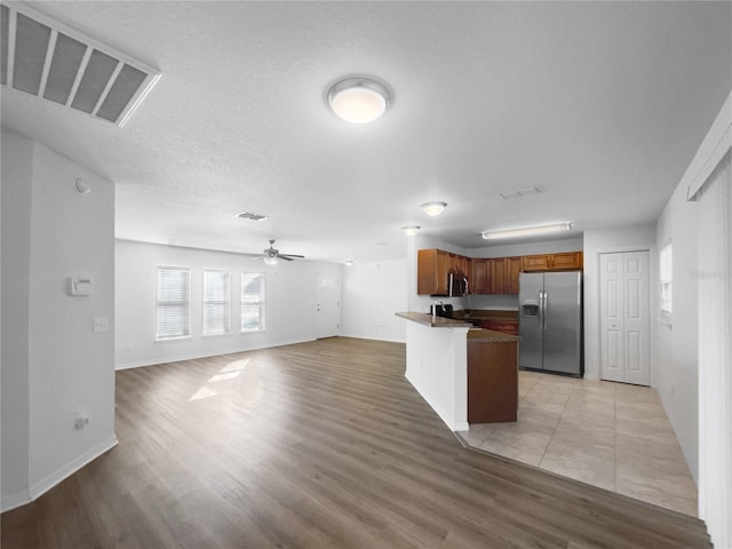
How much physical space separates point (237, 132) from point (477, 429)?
11.8 ft

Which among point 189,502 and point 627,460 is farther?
point 627,460

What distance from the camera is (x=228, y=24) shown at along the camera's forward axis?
1.21 metres

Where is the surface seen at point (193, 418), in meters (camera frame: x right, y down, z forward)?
(-2.06, 1.72, 3.66)

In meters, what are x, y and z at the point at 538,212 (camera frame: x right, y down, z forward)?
(2.30, -0.83, 4.07)

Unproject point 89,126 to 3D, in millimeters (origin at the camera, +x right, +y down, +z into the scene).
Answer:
(-1808, -970, 1999)

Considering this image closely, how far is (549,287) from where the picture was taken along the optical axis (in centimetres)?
562

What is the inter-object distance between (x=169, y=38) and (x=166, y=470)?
10.0 ft

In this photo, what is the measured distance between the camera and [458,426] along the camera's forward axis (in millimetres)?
3318

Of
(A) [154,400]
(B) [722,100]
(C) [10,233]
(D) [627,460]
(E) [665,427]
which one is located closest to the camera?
(B) [722,100]

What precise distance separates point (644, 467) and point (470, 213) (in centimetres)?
304

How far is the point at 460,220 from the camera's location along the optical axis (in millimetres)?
4504

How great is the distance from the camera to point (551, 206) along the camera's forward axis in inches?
150

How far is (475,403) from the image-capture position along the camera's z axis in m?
3.47

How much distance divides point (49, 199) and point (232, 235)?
3.28 m

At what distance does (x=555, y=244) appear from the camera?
6.40m

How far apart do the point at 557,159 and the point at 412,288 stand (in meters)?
3.39

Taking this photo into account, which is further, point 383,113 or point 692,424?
point 692,424

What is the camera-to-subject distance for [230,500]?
7.18 feet

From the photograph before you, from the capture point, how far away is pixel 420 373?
15.6 feet

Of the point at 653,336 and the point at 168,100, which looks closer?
the point at 168,100

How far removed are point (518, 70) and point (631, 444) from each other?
3543 mm

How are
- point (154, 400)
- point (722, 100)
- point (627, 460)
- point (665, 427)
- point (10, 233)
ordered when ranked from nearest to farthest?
point (722, 100) < point (10, 233) < point (627, 460) < point (665, 427) < point (154, 400)
